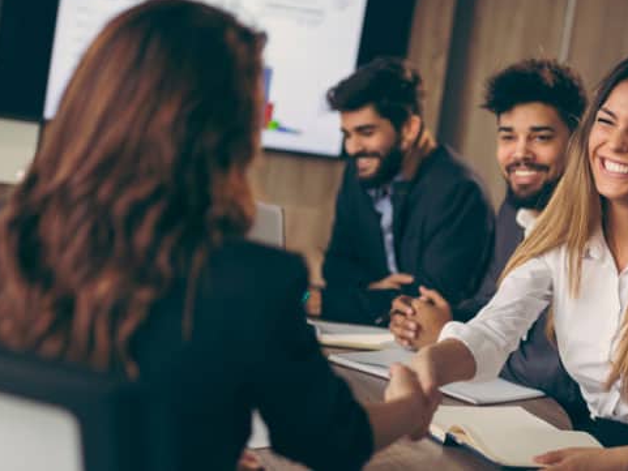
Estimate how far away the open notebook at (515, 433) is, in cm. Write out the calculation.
Edge pixels: (429, 427), (601, 446)
Real size ≈ 28.9 cm
Apparent size = √((601 − 429)² + (446 − 427)²) = 173 px
Focal length ≈ 1080 px
Distance from the camera = focal length × real size / apparent size = 1080 × 28.9 / 173 = 180.4 cm
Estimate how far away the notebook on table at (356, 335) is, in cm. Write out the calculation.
Edge pixels: (315, 333), (395, 342)
Real size ≈ 18.9 cm
Apparent size = √((395 − 315)² + (342 − 333)²) = 81 px
Distance from the camera = focal length × real size / apparent size = 1080 × 18.9 / 81 = 252.0 cm
